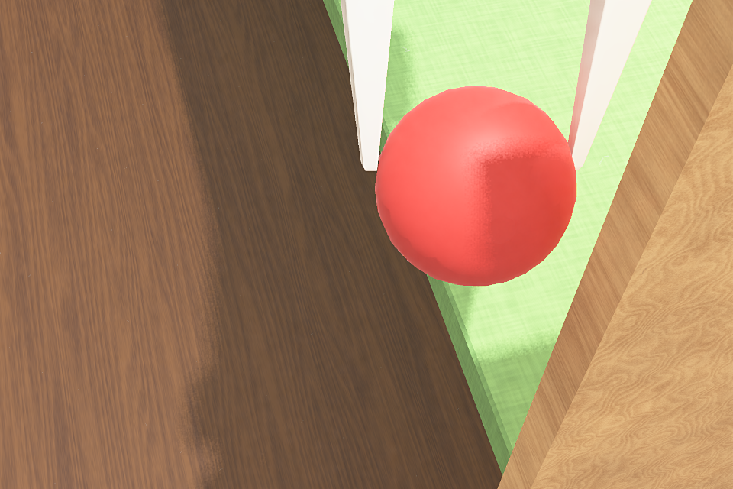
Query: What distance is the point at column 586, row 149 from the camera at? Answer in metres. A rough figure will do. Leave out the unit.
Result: 0.35
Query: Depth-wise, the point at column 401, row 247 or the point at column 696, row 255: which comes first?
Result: point at column 696, row 255
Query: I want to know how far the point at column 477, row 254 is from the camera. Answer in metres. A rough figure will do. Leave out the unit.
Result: 0.33
